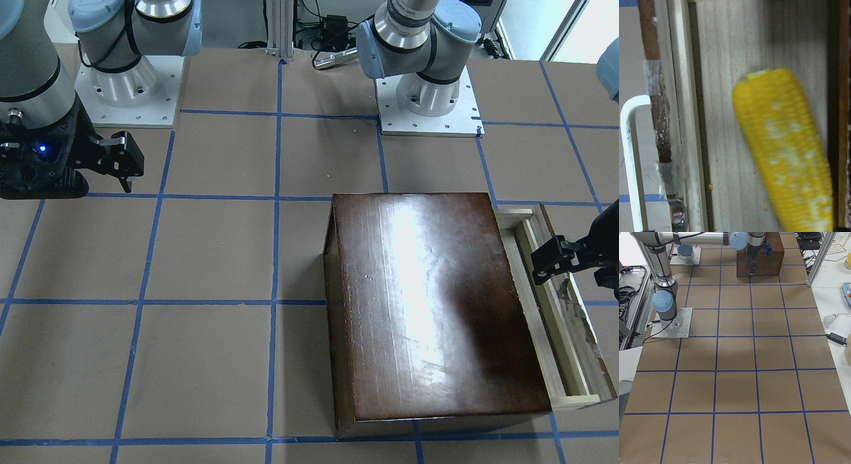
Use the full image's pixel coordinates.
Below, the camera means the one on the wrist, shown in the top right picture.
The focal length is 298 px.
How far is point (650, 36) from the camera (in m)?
0.17
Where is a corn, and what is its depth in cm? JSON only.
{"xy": [788, 166], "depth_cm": 20.8}
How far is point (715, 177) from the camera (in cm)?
24.1
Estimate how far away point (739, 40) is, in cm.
22.4
